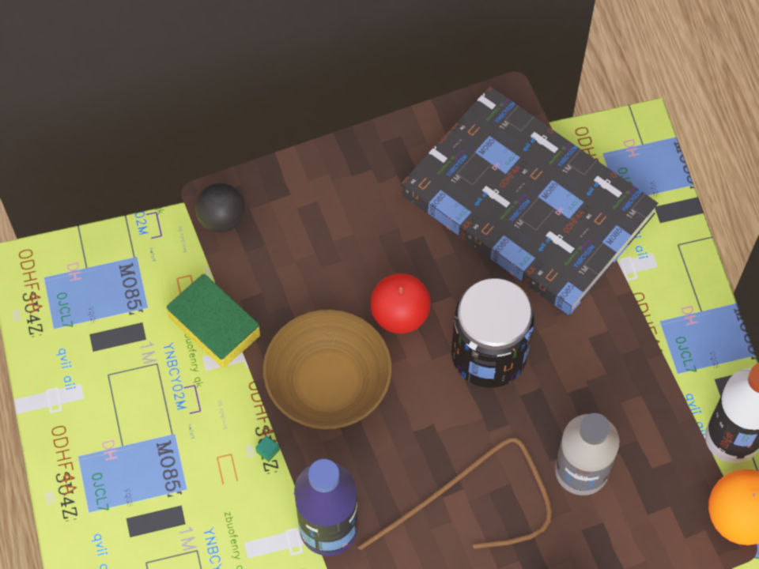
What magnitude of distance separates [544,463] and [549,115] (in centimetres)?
83.6

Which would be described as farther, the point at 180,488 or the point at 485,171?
the point at 485,171

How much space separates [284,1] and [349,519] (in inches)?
28.03

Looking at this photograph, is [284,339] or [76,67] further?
[76,67]

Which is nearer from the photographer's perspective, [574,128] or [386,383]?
[386,383]

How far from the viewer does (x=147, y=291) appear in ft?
6.83

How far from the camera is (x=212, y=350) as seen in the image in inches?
79.44

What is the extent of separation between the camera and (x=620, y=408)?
202.3cm

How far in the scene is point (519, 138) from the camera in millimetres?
2132

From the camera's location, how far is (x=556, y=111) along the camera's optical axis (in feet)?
8.85

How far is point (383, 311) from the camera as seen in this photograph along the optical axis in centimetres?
201.6

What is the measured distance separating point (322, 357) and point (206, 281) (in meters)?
0.16

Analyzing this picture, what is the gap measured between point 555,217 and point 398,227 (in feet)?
0.59

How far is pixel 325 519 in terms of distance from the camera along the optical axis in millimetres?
1837

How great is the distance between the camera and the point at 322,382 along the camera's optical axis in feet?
6.67

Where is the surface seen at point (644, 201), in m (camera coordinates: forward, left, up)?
(2.099, -0.304, 0.096)

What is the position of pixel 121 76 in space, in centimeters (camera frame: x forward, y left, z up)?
(232.1, 32.7, 26.4)
